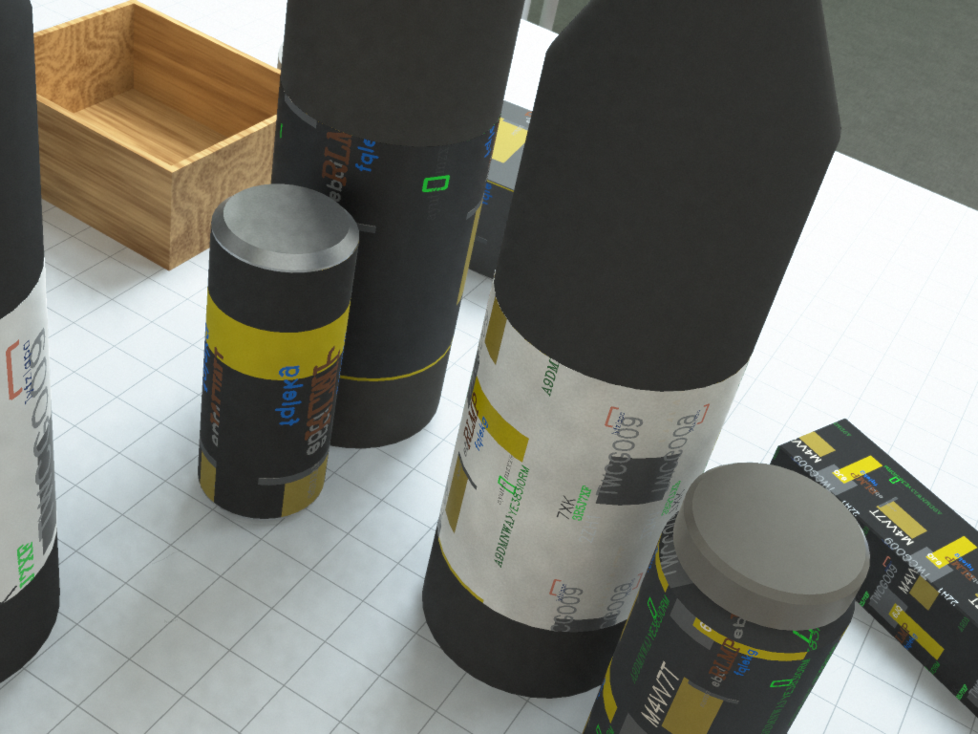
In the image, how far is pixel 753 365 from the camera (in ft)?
2.167

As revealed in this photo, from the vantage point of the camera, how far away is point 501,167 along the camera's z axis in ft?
2.155

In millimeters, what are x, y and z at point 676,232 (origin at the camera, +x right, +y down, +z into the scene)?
(51, -37, 339)

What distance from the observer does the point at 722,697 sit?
36.2 cm

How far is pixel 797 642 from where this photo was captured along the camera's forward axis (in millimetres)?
349

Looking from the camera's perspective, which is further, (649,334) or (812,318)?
(812,318)

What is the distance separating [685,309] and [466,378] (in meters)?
0.262

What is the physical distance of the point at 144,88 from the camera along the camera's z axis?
752 millimetres

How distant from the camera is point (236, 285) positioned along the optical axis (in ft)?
1.435

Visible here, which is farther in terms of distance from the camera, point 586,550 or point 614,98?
point 586,550

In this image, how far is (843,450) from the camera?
559mm

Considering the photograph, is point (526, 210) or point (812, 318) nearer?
point (526, 210)

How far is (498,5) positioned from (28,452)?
0.219m

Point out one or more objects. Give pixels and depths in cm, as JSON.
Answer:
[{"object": "can", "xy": [273, 347], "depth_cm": 45.0}]

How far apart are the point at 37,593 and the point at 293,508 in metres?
0.113

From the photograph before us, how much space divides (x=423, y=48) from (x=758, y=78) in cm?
15.1

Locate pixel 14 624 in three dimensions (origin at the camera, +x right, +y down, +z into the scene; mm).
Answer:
(-161, 87, 422)

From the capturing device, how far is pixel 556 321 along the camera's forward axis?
1.213 ft
